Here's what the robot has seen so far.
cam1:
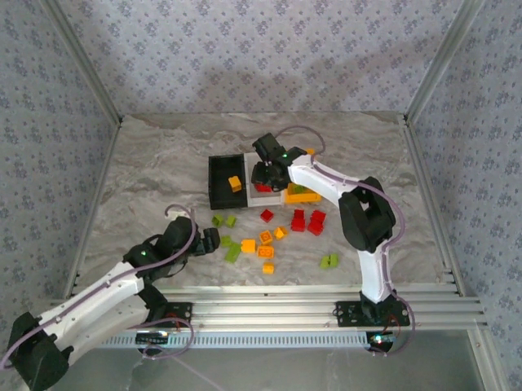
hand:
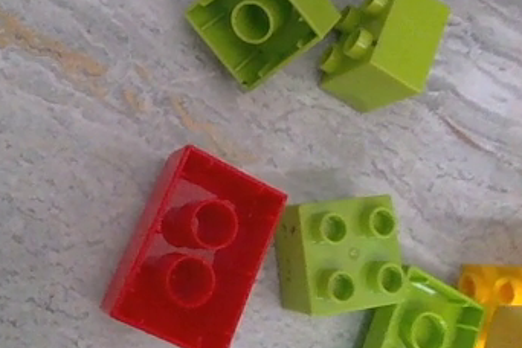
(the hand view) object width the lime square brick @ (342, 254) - 0.037 metres
